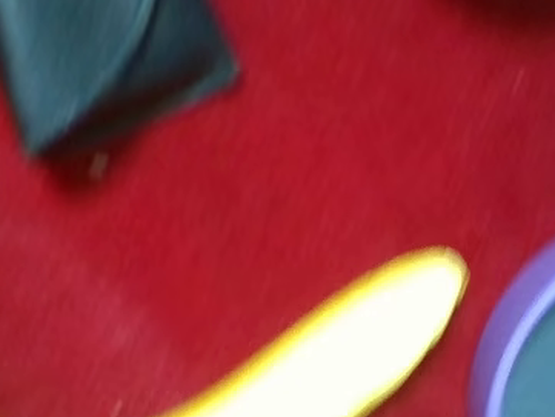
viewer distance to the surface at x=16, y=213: 11.8 inches.
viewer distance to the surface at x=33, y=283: 11.9 inches.
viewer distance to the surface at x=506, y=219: 12.2 inches.
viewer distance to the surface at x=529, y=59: 12.0 inches.
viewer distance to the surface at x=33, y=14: 10.0 inches.
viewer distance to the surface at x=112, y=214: 11.9 inches.
